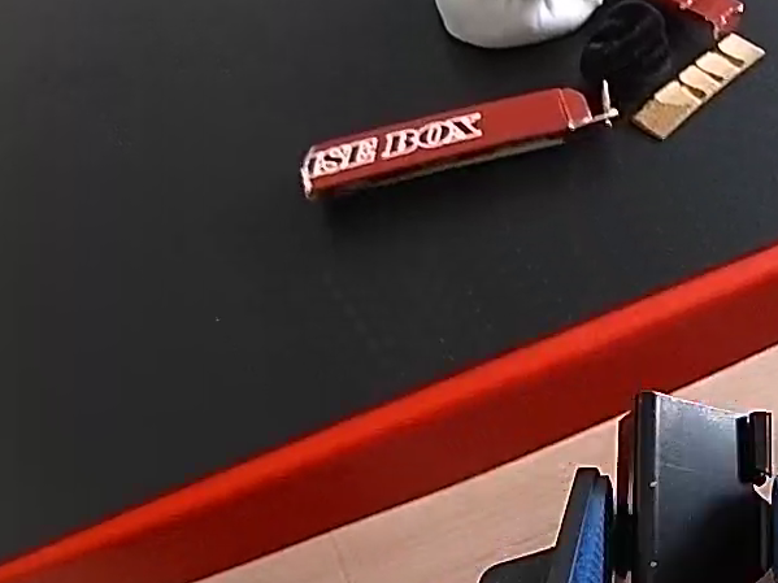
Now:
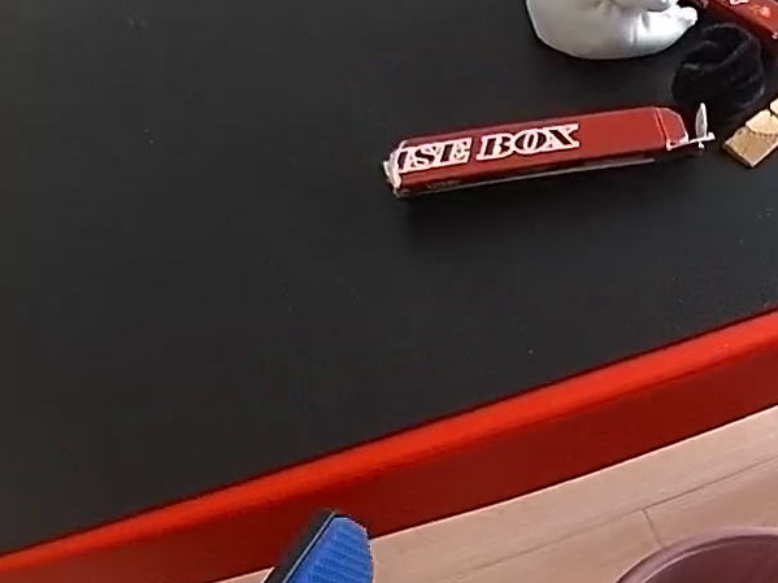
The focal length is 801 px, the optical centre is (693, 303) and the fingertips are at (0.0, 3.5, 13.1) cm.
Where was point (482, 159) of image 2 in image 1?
[388, 157]
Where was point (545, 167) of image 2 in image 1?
[450, 159]
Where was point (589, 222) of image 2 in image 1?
[501, 208]
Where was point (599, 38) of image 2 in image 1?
[502, 26]
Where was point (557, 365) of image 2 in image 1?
[471, 351]
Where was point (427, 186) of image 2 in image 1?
[337, 188]
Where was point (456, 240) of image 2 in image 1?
[374, 238]
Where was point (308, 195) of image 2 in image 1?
[234, 207]
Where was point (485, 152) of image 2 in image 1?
[390, 150]
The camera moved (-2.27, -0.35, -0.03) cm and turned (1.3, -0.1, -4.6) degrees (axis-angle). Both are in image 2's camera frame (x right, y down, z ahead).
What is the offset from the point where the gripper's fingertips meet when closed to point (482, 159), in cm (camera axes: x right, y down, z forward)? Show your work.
Match in image 1: (388, 157)
Lens distortion: too large to triangulate
Estimated depth ≈ 21.0 cm
Right of the camera ≈ -5.7 cm
Down from the camera ≈ -3.9 cm
Offset = (right, down, depth) - fingertips = (-5.7, -3.9, 21.0) - (0.0, 3.5, 13.1) = (-5.7, -7.4, 7.9) cm
Would the fingertips close on that exact spot? no
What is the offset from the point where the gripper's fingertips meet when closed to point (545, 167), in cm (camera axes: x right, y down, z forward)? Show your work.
Match in image 1: (450, 159)
Lens distortion: too large to triangulate
Estimated depth ≈ 21.9 cm
Right of the camera = (x - centre x) * depth / focal length = (545 - 693) * 21.9 / 801 = -4.0 cm
Down from the camera = (y - centre y) * depth / focal length = (167 - 303) * 21.9 / 801 = -3.7 cm
Offset = (right, down, depth) - fingertips = (-4.0, -3.7, 21.9) - (0.0, 3.5, 13.1) = (-4.0, -7.2, 8.8) cm
Would the fingertips close on that exact spot? no
